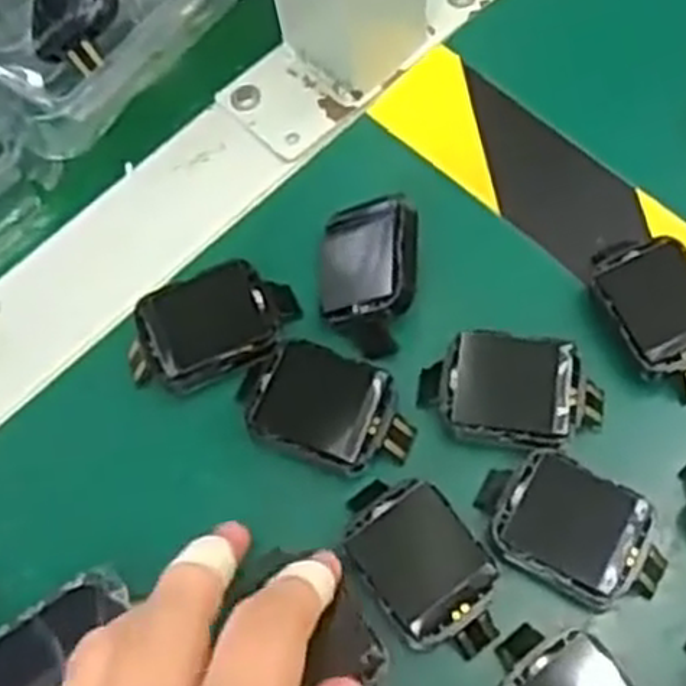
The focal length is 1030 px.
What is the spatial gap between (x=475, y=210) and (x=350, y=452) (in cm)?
9.6

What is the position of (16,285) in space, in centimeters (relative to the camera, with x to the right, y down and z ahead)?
(-10.6, -1.9, 34.0)

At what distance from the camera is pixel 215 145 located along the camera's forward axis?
1.166ft

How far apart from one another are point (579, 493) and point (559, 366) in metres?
0.037

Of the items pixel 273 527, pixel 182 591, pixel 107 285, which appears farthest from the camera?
pixel 107 285

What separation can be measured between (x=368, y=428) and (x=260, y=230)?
0.083 m

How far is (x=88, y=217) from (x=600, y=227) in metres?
0.169

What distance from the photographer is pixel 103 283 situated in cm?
33.5

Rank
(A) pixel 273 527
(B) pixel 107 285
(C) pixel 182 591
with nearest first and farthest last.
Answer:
1. (C) pixel 182 591
2. (A) pixel 273 527
3. (B) pixel 107 285

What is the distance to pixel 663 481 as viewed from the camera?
0.983 ft

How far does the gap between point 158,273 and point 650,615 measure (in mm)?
184

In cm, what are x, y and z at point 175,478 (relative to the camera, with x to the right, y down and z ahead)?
(-5.0, 4.0, 31.1)

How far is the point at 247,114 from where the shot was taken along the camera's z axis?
35.9 centimetres

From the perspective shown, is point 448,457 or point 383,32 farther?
point 383,32

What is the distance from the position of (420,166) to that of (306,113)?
0.045 meters

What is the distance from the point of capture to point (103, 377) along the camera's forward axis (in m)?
0.327

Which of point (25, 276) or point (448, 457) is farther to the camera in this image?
point (25, 276)

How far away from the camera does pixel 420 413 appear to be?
0.313 meters

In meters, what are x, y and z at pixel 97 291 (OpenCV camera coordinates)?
(-0.079, -0.017, 0.335)

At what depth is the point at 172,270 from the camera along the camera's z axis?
13.27 inches

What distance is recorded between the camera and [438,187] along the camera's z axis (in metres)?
0.343

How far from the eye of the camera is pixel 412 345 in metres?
0.323
